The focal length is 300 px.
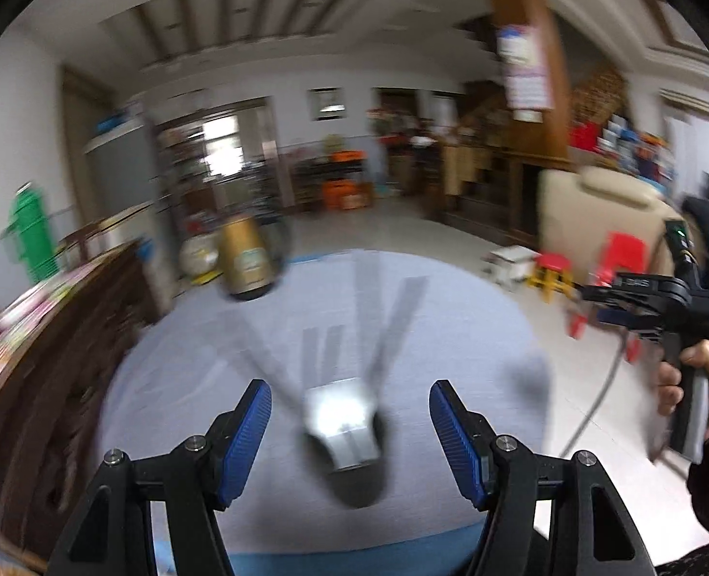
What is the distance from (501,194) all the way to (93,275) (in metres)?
3.220

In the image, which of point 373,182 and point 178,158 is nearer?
point 178,158

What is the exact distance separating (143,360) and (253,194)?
169.82 inches

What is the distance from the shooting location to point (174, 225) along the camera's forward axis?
105.23 inches

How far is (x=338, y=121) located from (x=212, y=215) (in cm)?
242.5

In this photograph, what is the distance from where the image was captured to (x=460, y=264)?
7.200 ft

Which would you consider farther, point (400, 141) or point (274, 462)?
point (400, 141)

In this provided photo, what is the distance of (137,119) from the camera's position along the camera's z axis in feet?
6.070

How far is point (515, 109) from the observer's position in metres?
1.687

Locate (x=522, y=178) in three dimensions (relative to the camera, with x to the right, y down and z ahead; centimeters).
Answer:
(131.9, -88.5, 195.6)

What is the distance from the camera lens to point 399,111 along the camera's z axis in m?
4.493

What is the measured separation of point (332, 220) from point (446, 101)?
139.39 inches

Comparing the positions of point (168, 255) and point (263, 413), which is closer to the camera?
point (263, 413)

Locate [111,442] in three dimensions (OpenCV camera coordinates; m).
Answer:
(-0.408, 0.250, 0.319)

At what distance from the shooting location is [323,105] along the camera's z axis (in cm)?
403.0

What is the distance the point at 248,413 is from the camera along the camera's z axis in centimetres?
8.5

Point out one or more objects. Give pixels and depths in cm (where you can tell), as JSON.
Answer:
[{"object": "dark wooden cabinet", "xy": [49, 363]}, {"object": "square metal utensil holder", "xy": [344, 426], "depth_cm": 23.5}, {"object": "grey-blue tablecloth", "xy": [470, 344], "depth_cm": 47.1}]

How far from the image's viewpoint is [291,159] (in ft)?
13.701
